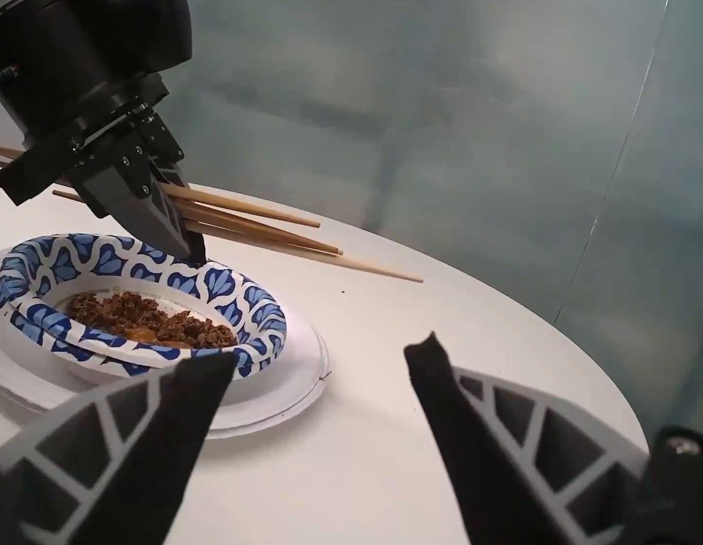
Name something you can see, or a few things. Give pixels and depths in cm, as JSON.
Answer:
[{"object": "bench", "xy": [312, 501], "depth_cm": 24.9}, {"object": "stacked petal-pattern plates", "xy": [137, 301], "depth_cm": 33.5}]

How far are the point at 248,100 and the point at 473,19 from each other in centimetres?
54.6

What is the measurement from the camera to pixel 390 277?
2.302 ft

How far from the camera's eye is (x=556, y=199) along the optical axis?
3.021ft

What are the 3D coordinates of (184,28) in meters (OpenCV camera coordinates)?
(-0.081, -0.119, 0.211)

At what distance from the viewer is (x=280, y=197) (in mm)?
1122

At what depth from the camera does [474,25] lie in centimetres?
90.8

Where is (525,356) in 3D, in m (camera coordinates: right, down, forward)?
(0.206, 0.099, 0.560)

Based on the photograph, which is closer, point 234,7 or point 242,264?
point 242,264

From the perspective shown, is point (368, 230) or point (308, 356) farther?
point (368, 230)

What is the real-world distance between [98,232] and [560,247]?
2.706 feet

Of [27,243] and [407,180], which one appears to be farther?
[407,180]

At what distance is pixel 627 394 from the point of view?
3.095 feet

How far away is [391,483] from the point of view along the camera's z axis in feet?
0.925

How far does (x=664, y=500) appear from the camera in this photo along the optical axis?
6.1cm

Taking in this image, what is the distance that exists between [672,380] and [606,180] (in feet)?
1.388

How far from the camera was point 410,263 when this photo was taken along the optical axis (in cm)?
82.7

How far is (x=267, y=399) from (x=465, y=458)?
0.203 meters
